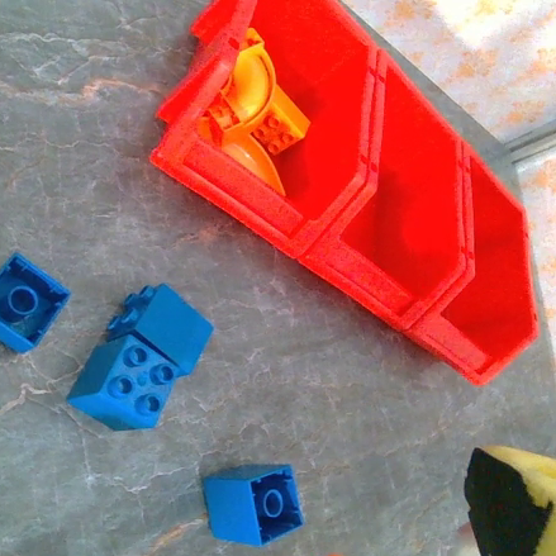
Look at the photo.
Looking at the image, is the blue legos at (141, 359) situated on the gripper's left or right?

left

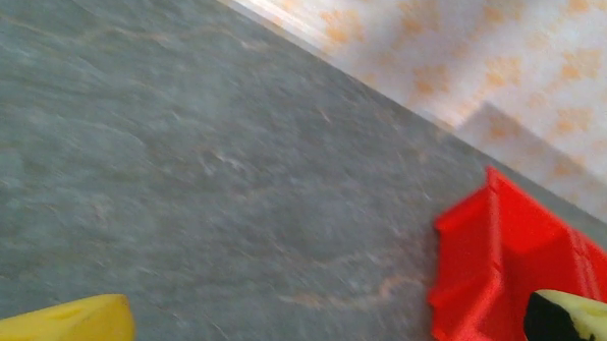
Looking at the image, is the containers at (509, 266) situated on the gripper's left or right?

right

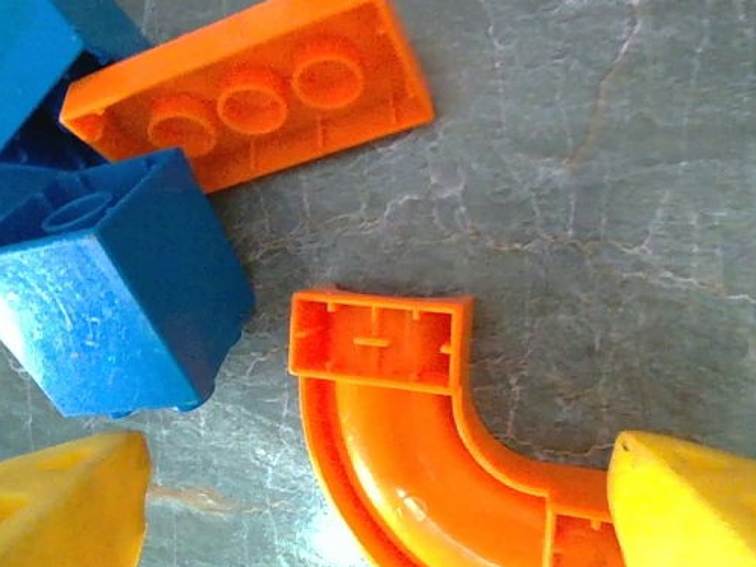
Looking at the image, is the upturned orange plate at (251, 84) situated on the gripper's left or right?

left

